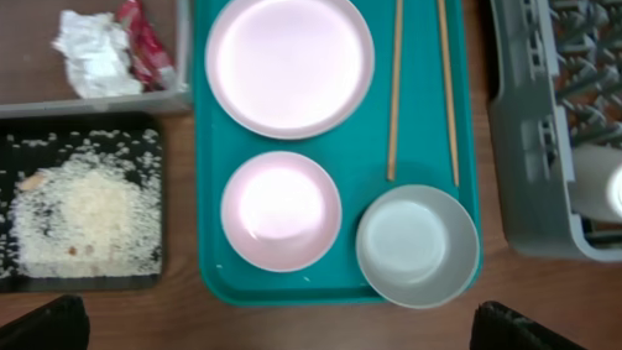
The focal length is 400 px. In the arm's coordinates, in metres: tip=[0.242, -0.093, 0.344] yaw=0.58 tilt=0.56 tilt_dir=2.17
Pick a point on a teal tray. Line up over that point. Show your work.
Teal tray: at (348, 150)
Where the gripper would land: (284, 238)
Gap right in the picture ≈ 0.071 m
Gap up in the picture ≈ 0.098 m
Picture right, in the arm's axes = (cos(yaw), sin(yaw)) = (cos(0.58), sin(0.58)) = (0.836, 0.548)
Picture up, in the arm's axes = (-sin(yaw), cos(yaw)) = (-0.548, 0.836)
Move = gap right · picture right + gap up · picture up = 0.071 · (0.836, 0.548) + 0.098 · (-0.548, 0.836) = (0.006, 0.121) m
Target = tip + move = (0.242, -0.093) + (0.006, 0.121) = (0.248, 0.028) m
Distance to move = √(0.006² + 0.121²) = 0.121 m
Lined up already (within 0.02 m)? 0.121 ≥ 0.02, so no
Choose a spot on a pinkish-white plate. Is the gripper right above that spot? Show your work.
Pinkish-white plate: at (282, 200)
Where the gripper would land: (284, 238)
Gap right in the picture ≈ -0.002 m
Gap up in the picture ≈ 0.041 m
Picture right, in the arm's axes = (cos(yaw), sin(yaw)) = (cos(0.58), sin(0.58)) = (0.836, 0.548)
Picture up, in the arm's axes = (-sin(yaw), cos(yaw)) = (-0.548, 0.836)
Move = gap right · picture right + gap up · picture up = -0.002 · (0.836, 0.548) + 0.041 · (-0.548, 0.836) = (-0.024, 0.033) m
Target = tip + move = (0.242, -0.093) + (-0.024, 0.033) = (0.218, -0.060) m
Distance to move = √((-0.024)² + 0.033²) = 0.041 m
Lined up (within 0.02 m)? 0.041 ≥ 0.02, so no
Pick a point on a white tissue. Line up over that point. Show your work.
White tissue: at (92, 42)
Where the gripper would land: (284, 238)
Gap right in the picture ≈ -0.207 m
Gap up in the picture ≈ 0.207 m
Picture right, in the arm's axes = (cos(yaw), sin(yaw)) = (cos(0.58), sin(0.58)) = (0.836, 0.548)
Picture up, in the arm's axes = (-sin(yaw), cos(yaw)) = (-0.548, 0.836)
Move = gap right · picture right + gap up · picture up = -0.207 · (0.836, 0.548) + 0.207 · (-0.548, 0.836) = (-0.286, 0.060) m
Target = tip + move = (0.242, -0.093) + (-0.286, 0.060) = (-0.044, -0.033) m
Distance to move = √((-0.286)² + 0.060²) = 0.292 m
Lined up already (within 0.02 m)? 0.292 ≥ 0.02, so no
